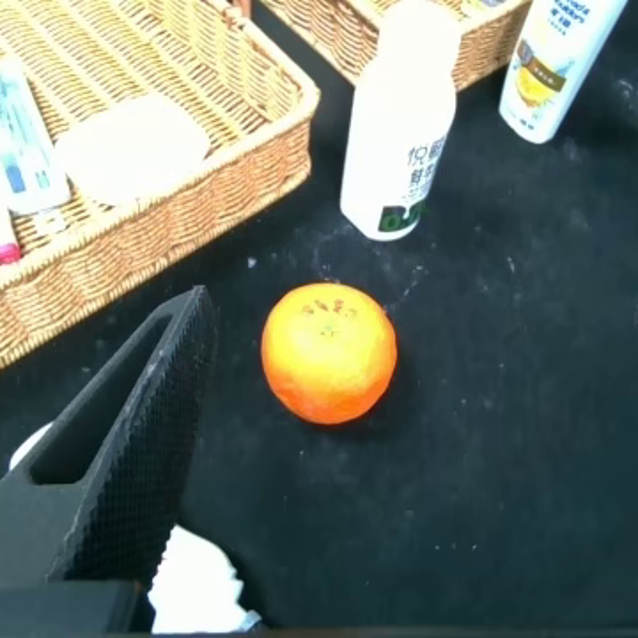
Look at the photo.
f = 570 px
Based on the image, is the orange @ x=328, y=346 more than 5.9 in across?
Answer: no
what move in the camera's directions, left/right, up/down and forward/back, gets the orange @ x=328, y=346 to where the wavy white bottle @ x=403, y=108 is? In inches, please.
Answer: 1.5 right, 5.0 up, 1.2 forward
